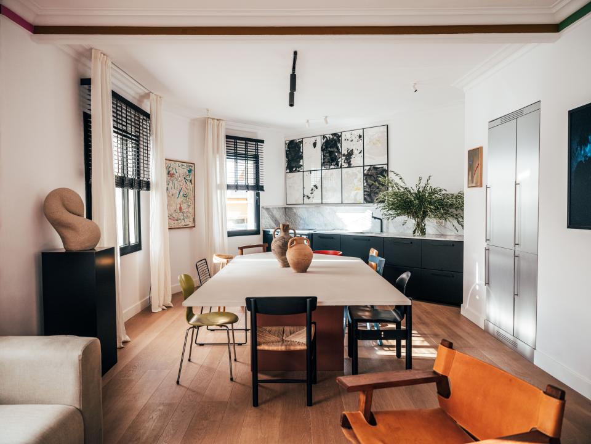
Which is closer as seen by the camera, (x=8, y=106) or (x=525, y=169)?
(x=8, y=106)

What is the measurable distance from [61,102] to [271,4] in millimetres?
2019

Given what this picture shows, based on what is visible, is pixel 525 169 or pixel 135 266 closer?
pixel 525 169

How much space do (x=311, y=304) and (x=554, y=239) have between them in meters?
2.11

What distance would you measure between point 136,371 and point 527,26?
4.14m

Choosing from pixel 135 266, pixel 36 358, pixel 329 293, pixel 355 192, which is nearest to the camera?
pixel 36 358

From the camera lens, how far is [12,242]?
272cm

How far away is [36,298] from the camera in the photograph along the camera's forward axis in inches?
116

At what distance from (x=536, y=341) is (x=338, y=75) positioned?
3.37 meters

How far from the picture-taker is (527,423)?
1.21 meters

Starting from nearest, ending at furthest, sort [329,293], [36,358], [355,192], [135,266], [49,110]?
[36,358], [329,293], [49,110], [135,266], [355,192]

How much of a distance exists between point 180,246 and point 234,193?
1.62 m

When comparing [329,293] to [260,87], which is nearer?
[329,293]

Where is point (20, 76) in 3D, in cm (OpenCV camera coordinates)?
(-201, -107, 283)

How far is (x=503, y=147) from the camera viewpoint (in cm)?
390

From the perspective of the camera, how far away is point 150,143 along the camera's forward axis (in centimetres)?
516

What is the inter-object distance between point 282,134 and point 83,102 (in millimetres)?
4569

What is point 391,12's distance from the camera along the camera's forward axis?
9.42 feet

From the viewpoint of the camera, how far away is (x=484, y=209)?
14.1ft

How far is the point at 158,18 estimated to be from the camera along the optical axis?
9.50 feet

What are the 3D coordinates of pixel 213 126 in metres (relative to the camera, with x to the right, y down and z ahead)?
(-1.39, -1.62, 6.53)

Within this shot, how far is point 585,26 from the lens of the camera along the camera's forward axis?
2750 mm

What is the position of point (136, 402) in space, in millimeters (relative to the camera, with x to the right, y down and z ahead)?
(-1107, 1257, 2691)
